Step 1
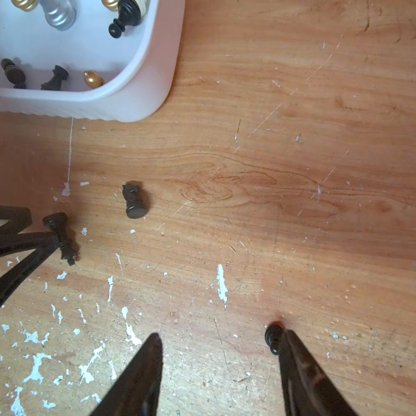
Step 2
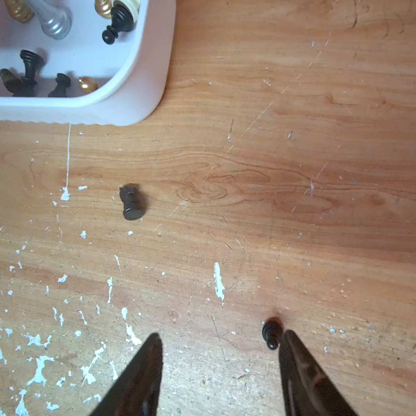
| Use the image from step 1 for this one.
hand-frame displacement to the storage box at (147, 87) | Left 6 cm, then up 8 cm, then forward 14 cm. |
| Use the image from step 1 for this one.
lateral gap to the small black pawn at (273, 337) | Right 4 cm. |
